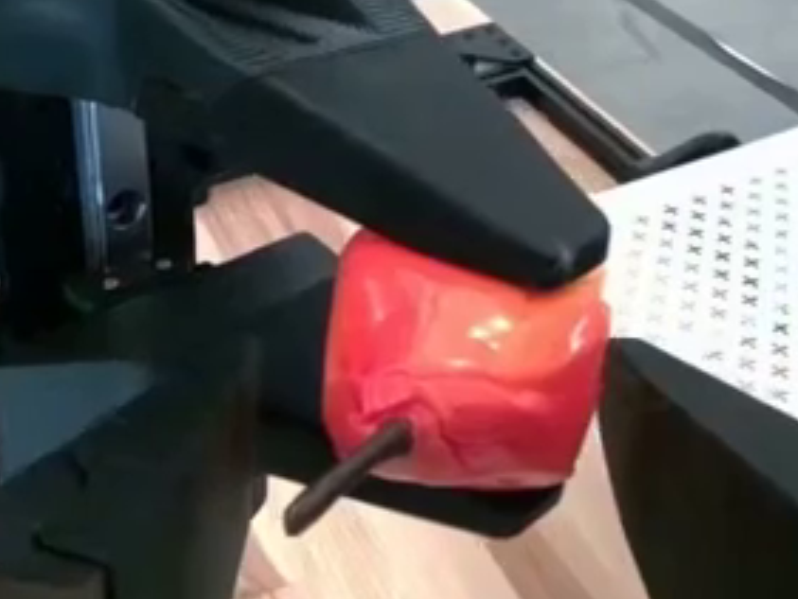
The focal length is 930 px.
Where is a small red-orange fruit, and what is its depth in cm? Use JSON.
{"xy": [464, 361], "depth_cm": 8.5}
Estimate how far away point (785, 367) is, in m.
0.332
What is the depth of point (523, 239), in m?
0.082
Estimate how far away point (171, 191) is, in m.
0.152
